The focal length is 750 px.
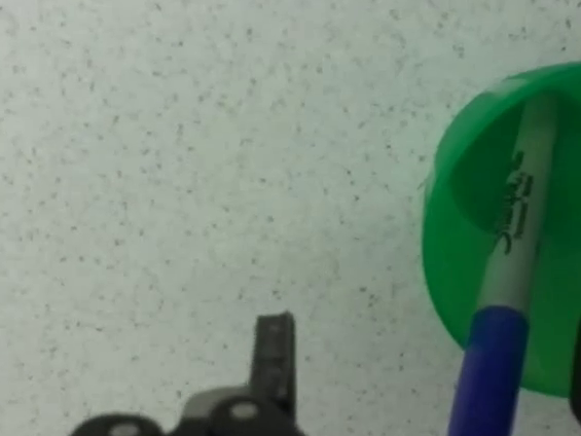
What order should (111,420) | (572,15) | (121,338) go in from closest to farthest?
(111,420) < (572,15) < (121,338)

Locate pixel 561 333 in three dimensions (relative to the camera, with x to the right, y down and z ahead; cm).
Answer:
(6.8, 2.9, 18.6)

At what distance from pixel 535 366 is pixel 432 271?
0.125 feet

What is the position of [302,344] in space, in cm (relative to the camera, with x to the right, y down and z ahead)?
(0.4, 4.5, 26.4)

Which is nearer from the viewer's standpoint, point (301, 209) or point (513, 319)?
point (513, 319)

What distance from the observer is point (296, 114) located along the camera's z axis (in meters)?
0.240

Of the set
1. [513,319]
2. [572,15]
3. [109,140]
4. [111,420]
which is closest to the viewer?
[111,420]

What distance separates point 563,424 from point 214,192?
148 mm

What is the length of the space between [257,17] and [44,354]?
0.141 metres

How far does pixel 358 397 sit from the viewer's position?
10.55 inches

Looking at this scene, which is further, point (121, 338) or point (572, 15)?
point (121, 338)

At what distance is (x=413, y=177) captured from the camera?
0.244 meters

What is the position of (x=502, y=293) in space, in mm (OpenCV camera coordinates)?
(49, 17, 172)

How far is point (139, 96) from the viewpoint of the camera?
0.242 metres

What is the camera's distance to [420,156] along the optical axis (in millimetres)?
241

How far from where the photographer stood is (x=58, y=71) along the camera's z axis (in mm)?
241

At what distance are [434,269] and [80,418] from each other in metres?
0.166

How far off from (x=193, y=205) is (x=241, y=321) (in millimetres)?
45

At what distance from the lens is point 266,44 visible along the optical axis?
235 mm

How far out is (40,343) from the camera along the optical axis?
27.0 centimetres

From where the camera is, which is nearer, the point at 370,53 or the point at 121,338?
the point at 370,53

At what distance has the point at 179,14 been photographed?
0.234 meters

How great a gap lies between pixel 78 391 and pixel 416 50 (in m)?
0.169
